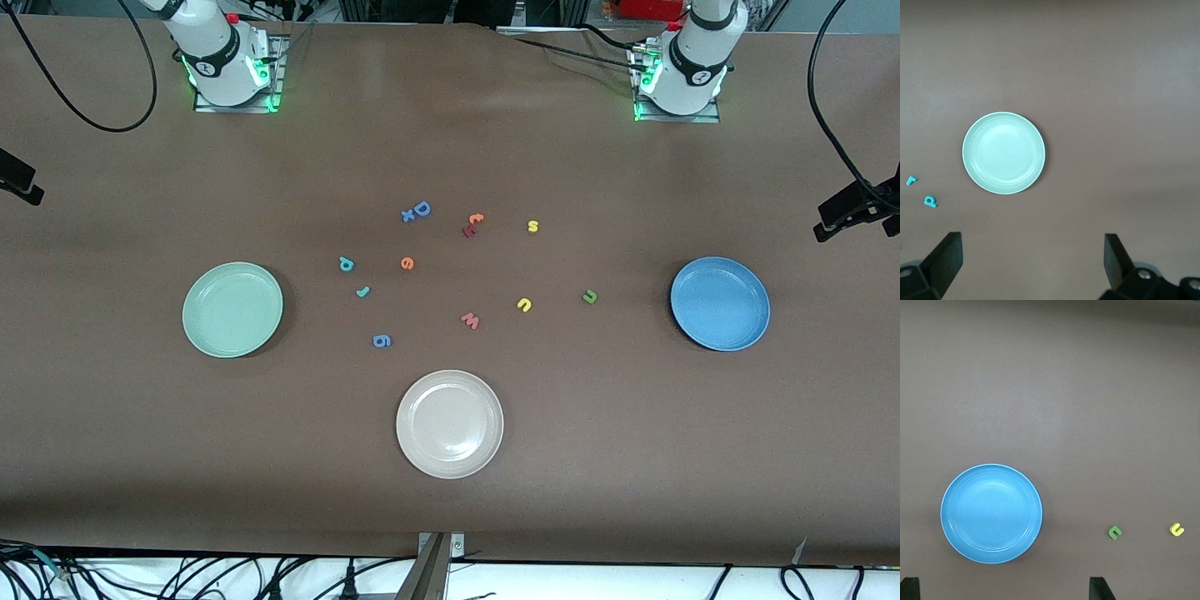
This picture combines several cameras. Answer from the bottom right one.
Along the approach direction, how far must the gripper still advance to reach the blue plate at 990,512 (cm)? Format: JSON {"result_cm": 41.1}
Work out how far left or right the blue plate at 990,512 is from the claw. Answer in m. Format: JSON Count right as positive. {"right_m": -0.057}
